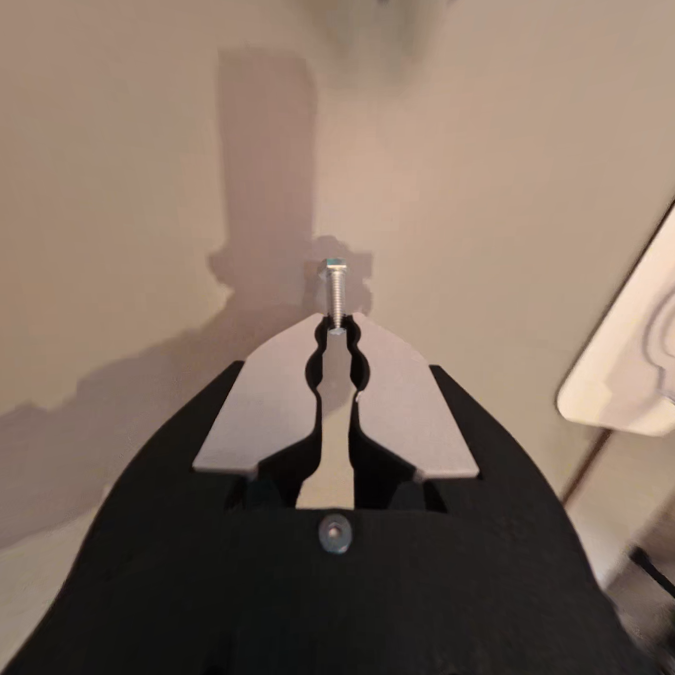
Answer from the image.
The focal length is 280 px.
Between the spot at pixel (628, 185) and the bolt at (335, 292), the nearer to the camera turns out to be the bolt at (335, 292).
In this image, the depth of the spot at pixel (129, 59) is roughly 131 millimetres.
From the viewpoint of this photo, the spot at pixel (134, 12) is 126 millimetres away.
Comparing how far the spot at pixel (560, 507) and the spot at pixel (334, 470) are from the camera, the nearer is the spot at pixel (560, 507).
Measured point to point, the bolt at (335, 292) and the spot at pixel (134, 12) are 152 millimetres apart.
